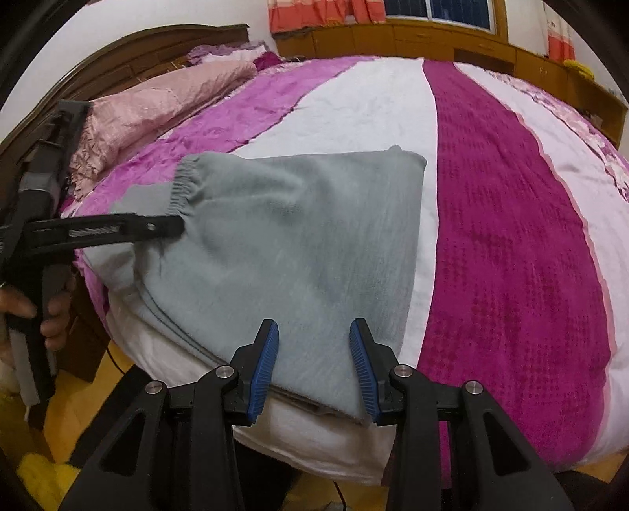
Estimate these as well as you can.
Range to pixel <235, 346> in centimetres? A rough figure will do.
I'd estimate 13 cm.

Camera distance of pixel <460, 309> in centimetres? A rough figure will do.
It's 12 cm away.

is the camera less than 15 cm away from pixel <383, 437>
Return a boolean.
True

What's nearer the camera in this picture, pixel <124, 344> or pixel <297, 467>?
Pixel <297, 467>, it seems.

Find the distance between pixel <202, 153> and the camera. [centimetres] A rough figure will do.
Depth: 20 cm.

